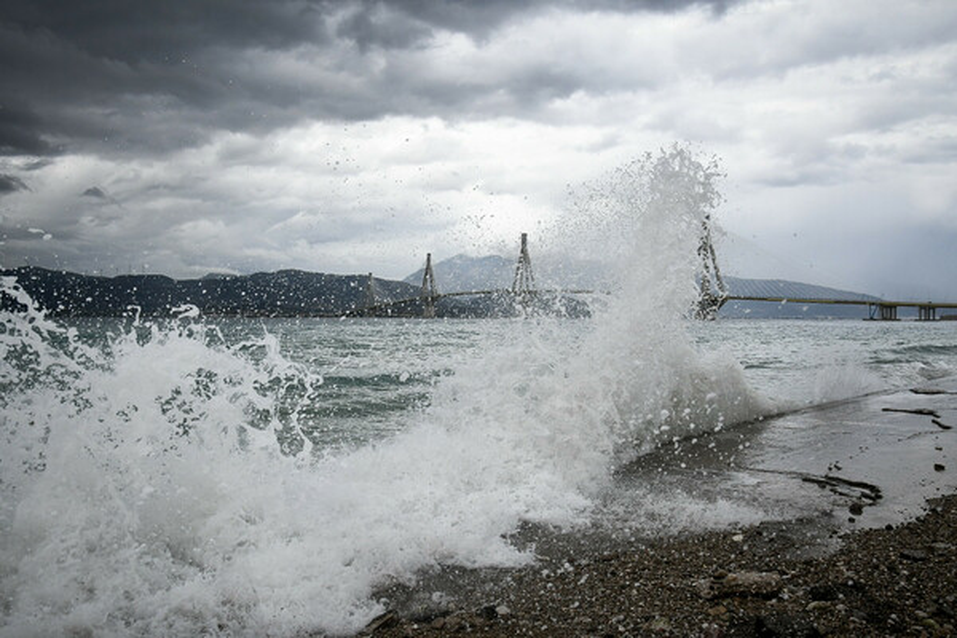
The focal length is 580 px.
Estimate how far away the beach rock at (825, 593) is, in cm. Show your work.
Edge pixels: (808, 593), (838, 593)
Real size: about 16.3 cm
Size in the image = 838 - 808 = 30 px
Distance from the camera = focal length * real size / size in the image = 580 * 16.3 / 30 = 315.1 cm
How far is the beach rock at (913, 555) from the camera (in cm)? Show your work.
Edge pixels: (899, 555), (928, 556)
Real size: about 17.8 cm
Size in the image = sqrt((928 - 899)^2 + (556 - 555)^2) = 29 px
Distance from the camera = focal length * real size / size in the image = 580 * 17.8 / 29 = 356.0 cm
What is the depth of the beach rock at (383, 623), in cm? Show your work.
Edge pixels: (364, 632), (398, 613)
Real size: about 21.4 cm
Size in the image = sqrt((398 - 364)^2 + (632 - 613)^2) = 39 px
Distance from the camera = focal length * real size / size in the image = 580 * 21.4 / 39 = 318.3 cm
